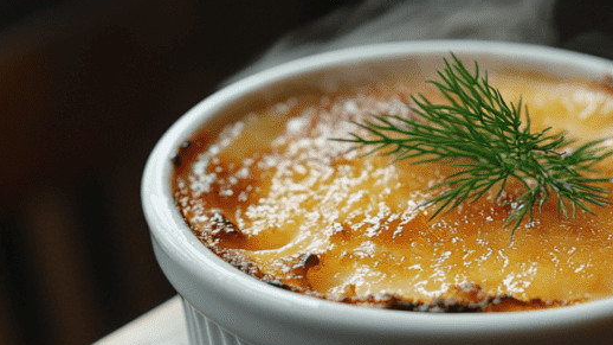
### What depth does the camera see the caramelized sugar crust at (470,247) at? [metres] Tell me briefly.
Approximately 0.190m.

